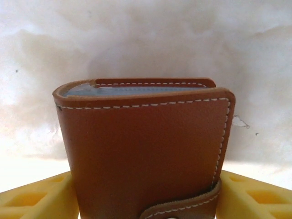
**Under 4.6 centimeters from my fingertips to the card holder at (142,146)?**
Yes

